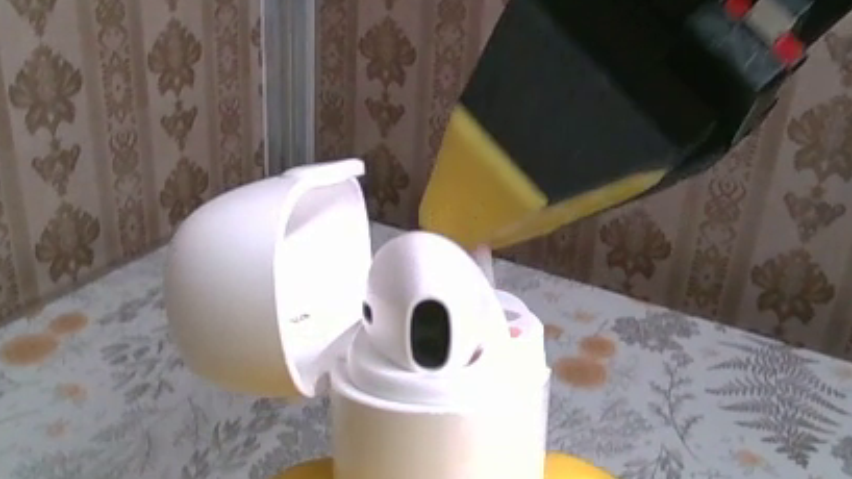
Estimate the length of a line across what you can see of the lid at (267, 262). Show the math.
Real size ≈ 2.0 cm
Opposite edges: (261, 179), (279, 397)
Size in pixels = √((279 − 261)² + (397 − 179)²) = 219 px
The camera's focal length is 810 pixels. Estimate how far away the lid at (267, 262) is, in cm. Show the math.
Depth = focal length × real size ÷ size in pixels = 810 × 2.0 ÷ 219 = 7.4 cm
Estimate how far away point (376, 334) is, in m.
0.07
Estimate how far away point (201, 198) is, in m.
0.85
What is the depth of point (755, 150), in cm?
68.5
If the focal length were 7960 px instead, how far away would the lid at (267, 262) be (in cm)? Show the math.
Depth = focal length × real size ÷ size in pixels = 7960 × 2.0 ÷ 219 = 72.7 cm
